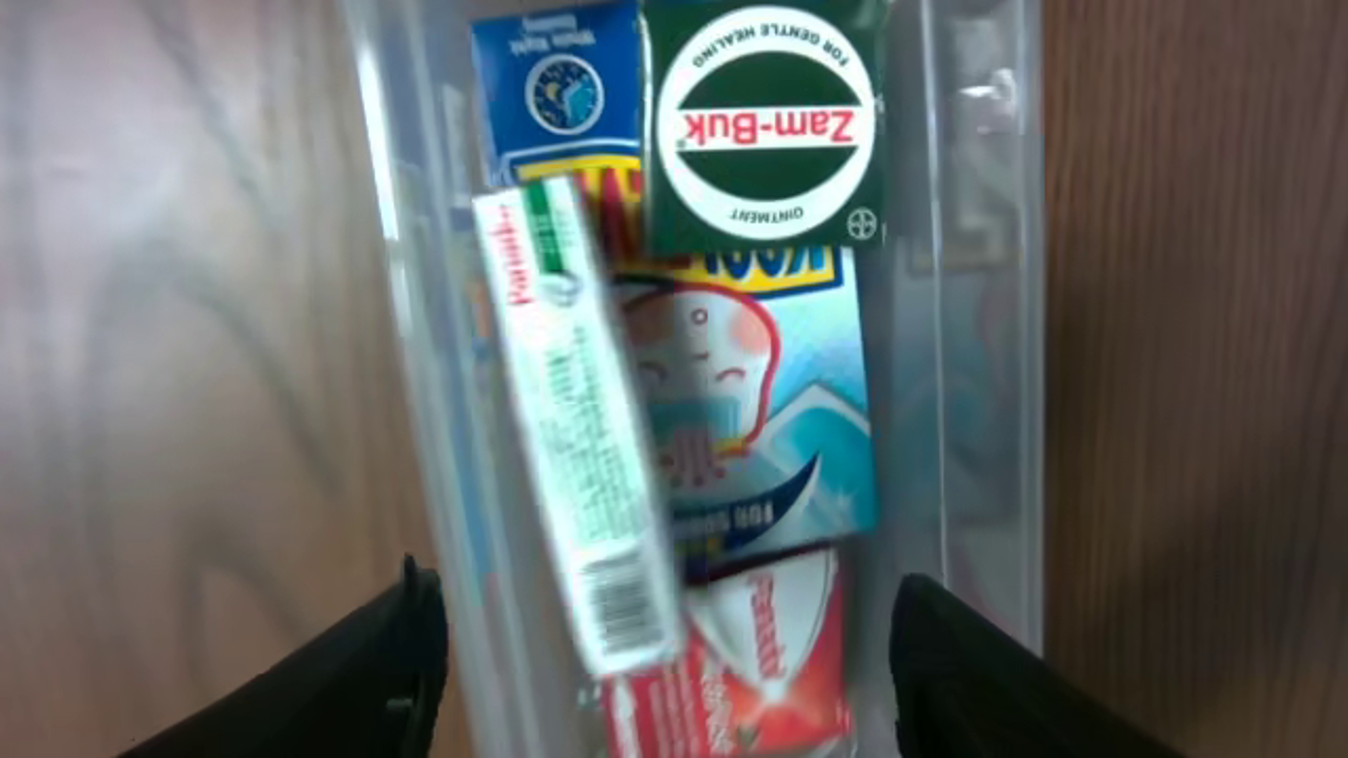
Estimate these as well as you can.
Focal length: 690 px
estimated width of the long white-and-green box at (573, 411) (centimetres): 2.9
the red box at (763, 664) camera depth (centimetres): 23.3
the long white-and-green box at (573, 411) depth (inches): 6.5
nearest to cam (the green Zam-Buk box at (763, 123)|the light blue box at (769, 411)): green Zam-Buk box
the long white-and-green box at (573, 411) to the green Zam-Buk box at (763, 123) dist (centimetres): 9.4
